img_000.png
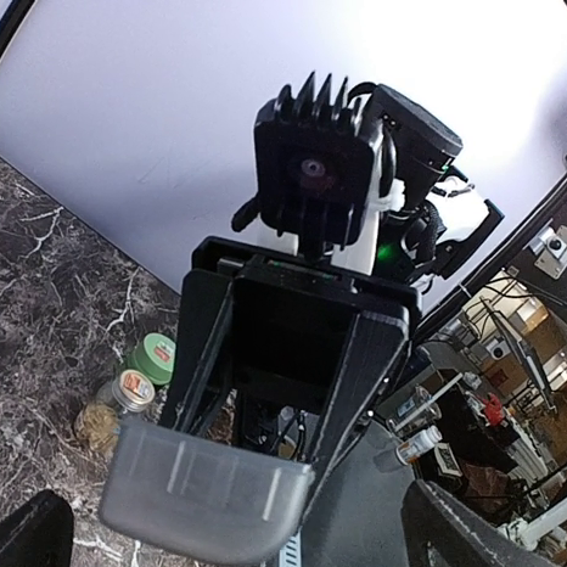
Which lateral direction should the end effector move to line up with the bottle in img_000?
left
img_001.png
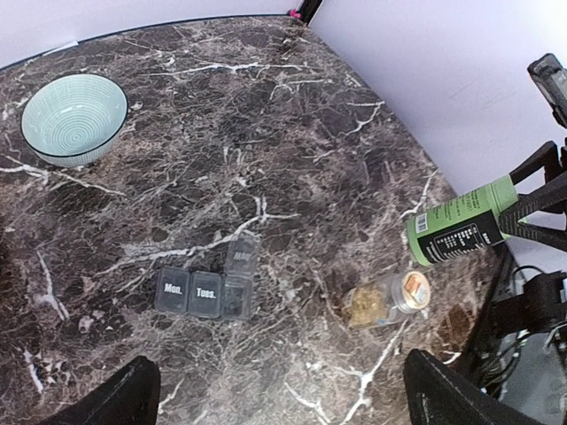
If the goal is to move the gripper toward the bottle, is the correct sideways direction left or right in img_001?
right
